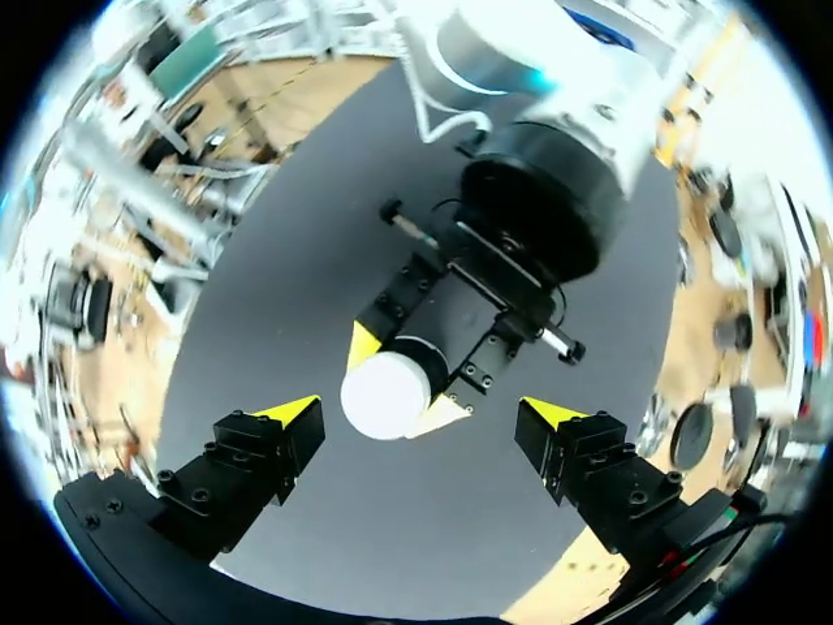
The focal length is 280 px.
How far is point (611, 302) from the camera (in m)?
0.31
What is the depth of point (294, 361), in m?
0.32
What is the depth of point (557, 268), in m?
0.11
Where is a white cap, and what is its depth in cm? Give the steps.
Position in the image: (385, 393)
Edges: (356, 366), (414, 424)
Span in the image = √((414 - 356)² + (424 - 366)²) = 82 px
True span ≈ 3.6 cm
Depth = focal length × true span / span in the image = 280 × 3.6 / 82 = 12.3 cm
